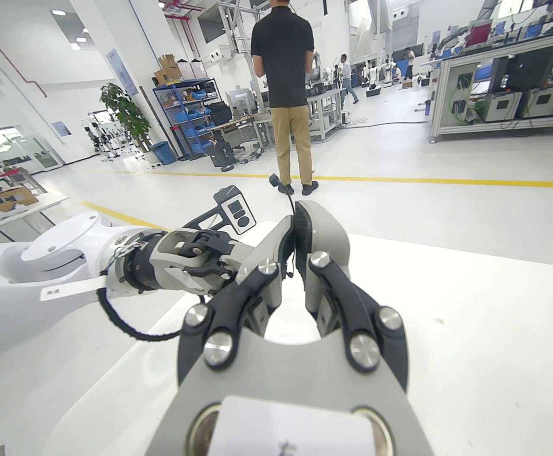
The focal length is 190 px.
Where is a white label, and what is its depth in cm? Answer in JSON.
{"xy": [250, 426], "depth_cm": 4.4}
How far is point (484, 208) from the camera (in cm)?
149.1
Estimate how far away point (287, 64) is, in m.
1.712
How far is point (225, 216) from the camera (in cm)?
26.4
